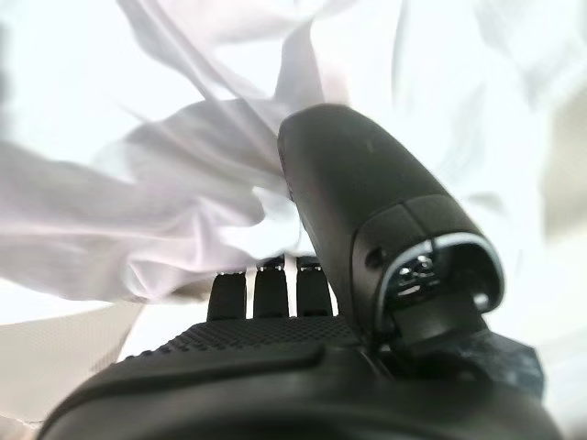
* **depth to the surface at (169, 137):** 11cm
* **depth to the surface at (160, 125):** 11cm
